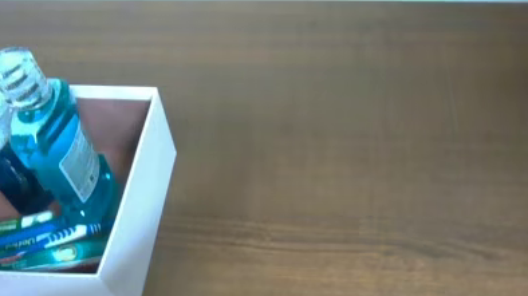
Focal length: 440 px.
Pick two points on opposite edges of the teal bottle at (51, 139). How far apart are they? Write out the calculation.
Physical size ≈ 16.3 cm
Endpoints: (6, 48), (92, 221)
Size in pixels = √((92 - 6)² + (221 - 48)²) = 193 px
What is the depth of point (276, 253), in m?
0.41
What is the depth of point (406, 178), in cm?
45.2
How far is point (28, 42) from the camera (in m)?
0.60
